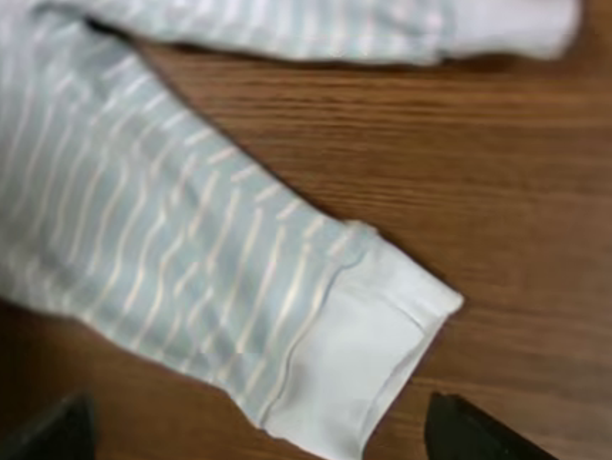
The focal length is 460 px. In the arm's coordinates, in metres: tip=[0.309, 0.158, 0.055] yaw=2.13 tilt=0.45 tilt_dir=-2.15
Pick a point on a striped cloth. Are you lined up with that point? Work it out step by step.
Striped cloth: pixel (22, 161)
Where the gripper would land: (309, 340)
Error right in the picture ≈ -0.116 m
Error up in the picture ≈ 0.064 m
Picture right, in the arm's axes = (cos(yaw), sin(yaw)) = (cos(2.13), sin(2.13)) = (-0.531, 0.848)
Picture up, in the arm's axes = (-sin(yaw), cos(yaw)) = (-0.848, -0.531)
Move = error right * picture right + error up * picture up = -0.116 * (-0.531, 0.848) + 0.064 * (-0.848, -0.531) = (0.007, -0.132) m
Goal = tip + move = (0.309, 0.158) + (0.007, -0.132) = (0.316, 0.026) m
Distance to move = sqrt(0.007^2 + (-0.132)^2) = 0.132 m
Lined up (within 0.02 m)? 0.132 >= 0.02, so no
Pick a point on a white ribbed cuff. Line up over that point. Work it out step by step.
White ribbed cuff: pixel (387, 308)
Where the gripper would land: (309, 340)
Error right in the picture ≈ 0.026 m
Error up in the picture ≈ 0.012 m
Picture right, in the arm's axes = (cos(yaw), sin(yaw)) = (cos(2.13), sin(2.13)) = (-0.531, 0.848)
Picture up, in the arm's axes = (-sin(yaw), cos(yaw)) = (-0.848, -0.531)
Move = error right * picture right + error up * picture up = 0.026 * (-0.531, 0.848) + 0.012 * (-0.848, -0.531) = (-0.024, 0.016) m
Goal = tip + move = (0.309, 0.158) + (-0.024, 0.016) = (0.285, 0.174) m
Distance to move = sqrt((-0.024)^2 + 0.016^2) = 0.029 m
Lined up before moving (within 0.02 m)? 0.029 >= 0.02, so no
